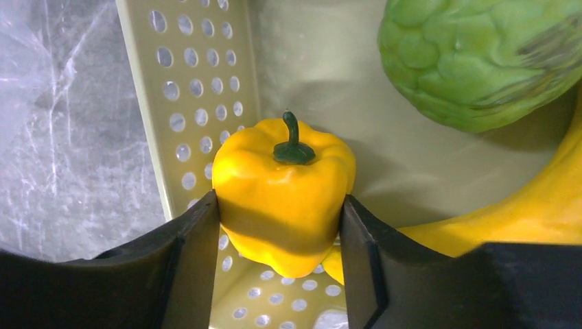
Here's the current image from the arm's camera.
[request] Estimate how far from the lens the spot at <457, 164> is.
[reply] 0.160 m
[request] Quick one: depth of the spot at <484, 78>?
[reply] 0.088 m
[request] What's the distance to the spot at <492, 157> from the camera position?
[reply] 0.153 m
[request] What's the camera depth reading for the spot at <239, 36>?
[reply] 0.175 m
[request] Need depth of the spot at <152, 110> from the camera.
[reply] 0.130 m
[request] Give the depth of the spot at <520, 166> relative to the camera.
[reply] 0.149 m
